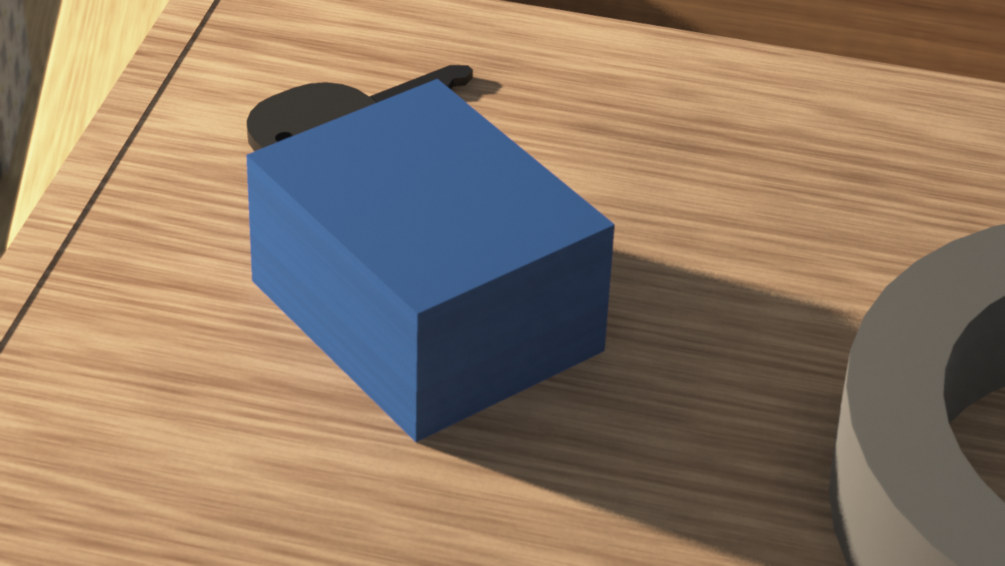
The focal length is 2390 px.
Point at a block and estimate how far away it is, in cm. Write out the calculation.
Pixel: (429, 256)
Opposite edges: (308, 129), (556, 374)
Span in the image = √((556 − 308)² + (374 − 129)²) = 349 px
Physical span ≈ 6.3 cm
Depth = focal length × physical span / span in the image = 2390 × 6.3 / 349 = 43.1 cm
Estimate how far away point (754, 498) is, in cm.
40.7
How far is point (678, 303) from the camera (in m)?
0.446
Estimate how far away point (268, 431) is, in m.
0.415
